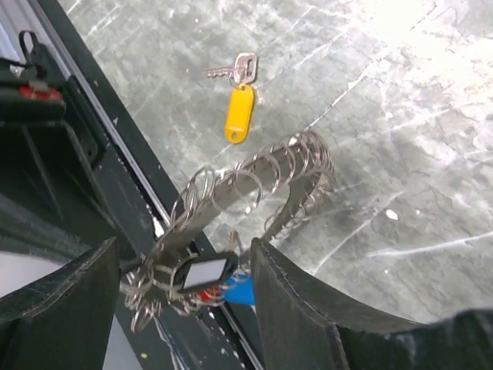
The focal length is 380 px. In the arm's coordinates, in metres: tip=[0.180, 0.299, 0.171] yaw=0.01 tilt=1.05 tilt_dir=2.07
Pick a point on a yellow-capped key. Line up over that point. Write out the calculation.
Yellow-capped key: pixel (242, 98)
Spot straight below the gripper: (330, 225)
Gap right in the picture ≈ -0.070 m
Gap up in the picture ≈ 0.102 m
Picture right, in the arm's axes = (cos(yaw), sin(yaw)) = (cos(0.01), sin(0.01)) = (1.000, 0.010)
Picture up, in the arm's axes = (-sin(yaw), cos(yaw)) = (-0.010, 1.000)
Move = gap right × picture right + gap up × picture up = -0.070 × (1.000, 0.010) + 0.102 × (-0.010, 1.000) = (-0.071, 0.101) m
Target = tip + move = (0.180, 0.299) + (-0.071, 0.101) = (0.109, 0.400) m
Length of the move = √((-0.071)² + 0.101²) = 0.123 m
Lined up before the move (within 0.02 m)? 0.123 ≥ 0.02, so no
